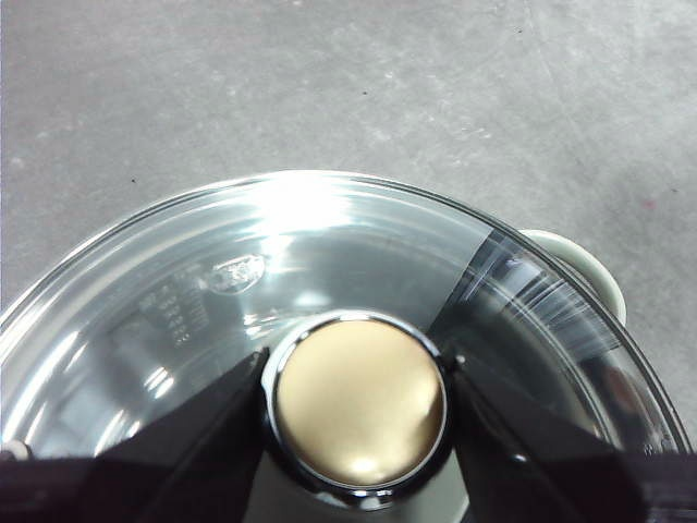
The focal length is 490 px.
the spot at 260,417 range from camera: 110 millimeters
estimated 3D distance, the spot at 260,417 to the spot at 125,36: 481 millimeters
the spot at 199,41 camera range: 479 millimeters
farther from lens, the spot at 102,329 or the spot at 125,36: The spot at 125,36
